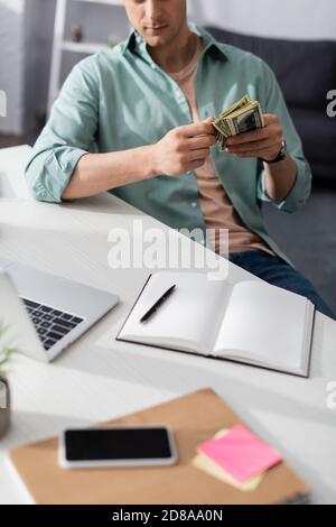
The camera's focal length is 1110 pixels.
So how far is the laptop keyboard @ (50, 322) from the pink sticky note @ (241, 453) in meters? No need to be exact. Looks like 0.4 metres.
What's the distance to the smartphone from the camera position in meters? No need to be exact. About 1.3 metres from the camera.
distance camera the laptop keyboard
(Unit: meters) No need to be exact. The camera is 1.5 metres from the laptop keyboard.
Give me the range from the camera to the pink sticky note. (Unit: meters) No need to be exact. Estimated at 1.3 metres.
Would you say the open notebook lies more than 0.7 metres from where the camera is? Yep
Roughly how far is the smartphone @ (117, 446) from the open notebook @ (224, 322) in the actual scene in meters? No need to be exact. That's roughly 0.3 metres.
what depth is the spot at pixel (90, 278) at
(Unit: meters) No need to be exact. Roughly 1.7 metres.
